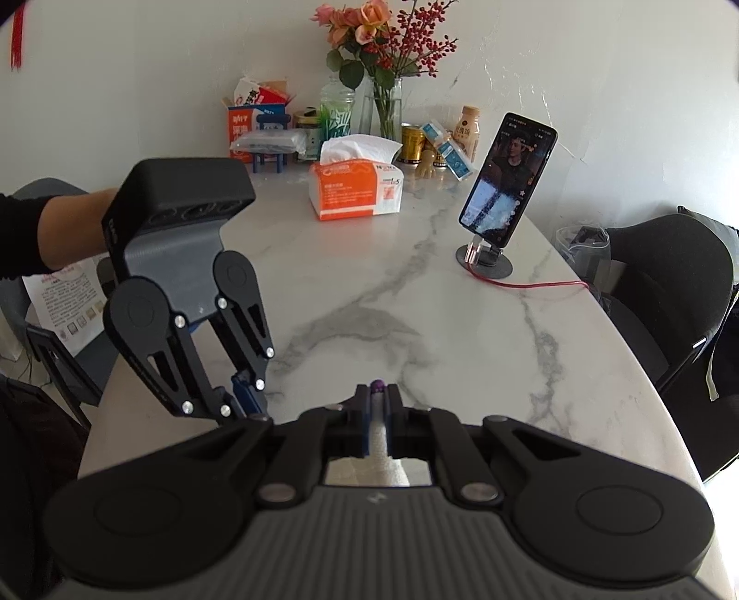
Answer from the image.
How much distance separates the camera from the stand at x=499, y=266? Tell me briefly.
46.0 cm.
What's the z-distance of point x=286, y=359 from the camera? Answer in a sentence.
It's about 30.8 cm away.
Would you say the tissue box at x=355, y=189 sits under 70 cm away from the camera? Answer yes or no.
yes
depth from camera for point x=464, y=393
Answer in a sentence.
I'd estimate 29.7 cm.
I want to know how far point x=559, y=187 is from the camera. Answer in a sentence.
I'd say 84.5 cm.
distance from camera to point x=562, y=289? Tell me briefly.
Somewhere near 44.1 cm.
